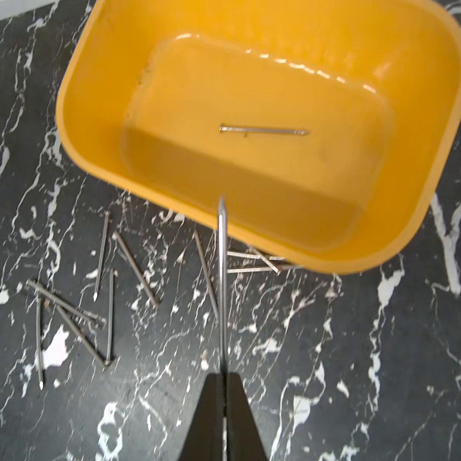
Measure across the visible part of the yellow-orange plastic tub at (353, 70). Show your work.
Physical size ~ 24.0 cm
Edges: (60, 136), (453, 136)
Size in the image = 453 - 60 = 393 px
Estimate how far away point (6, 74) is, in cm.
28.2
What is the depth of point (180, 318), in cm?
22.3
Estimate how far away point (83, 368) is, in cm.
23.1
